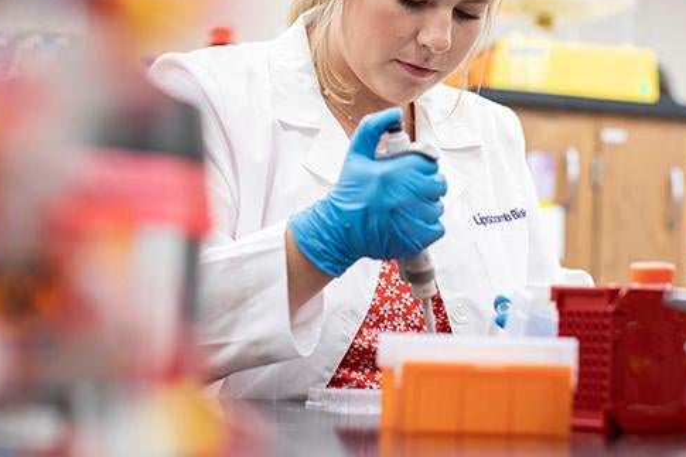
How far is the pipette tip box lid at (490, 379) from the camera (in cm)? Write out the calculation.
Endpoints: (381, 383), (575, 386)
Real span ≈ 12.0 cm
Span in pixels = √((575 − 381)² + (386 − 383)²) = 194 px
Focal length ≈ 2100 px
Depth = focal length × real span / span in pixels = 2100 × 12.0 / 194 = 129.9 cm
